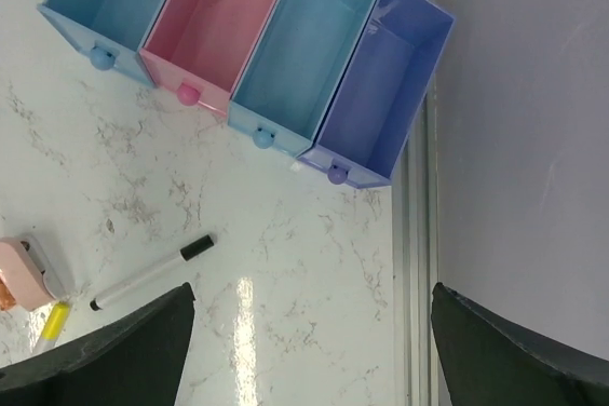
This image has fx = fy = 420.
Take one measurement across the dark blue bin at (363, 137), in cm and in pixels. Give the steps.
Real span ≈ 18.1 cm
Edges: (339, 183), (429, 2)
Span in pixels = √((429 - 339)² + (183 - 2)²) = 202 px
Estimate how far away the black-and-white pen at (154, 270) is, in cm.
37.8
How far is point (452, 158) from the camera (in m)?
0.454
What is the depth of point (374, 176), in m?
0.357
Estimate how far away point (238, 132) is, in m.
0.408
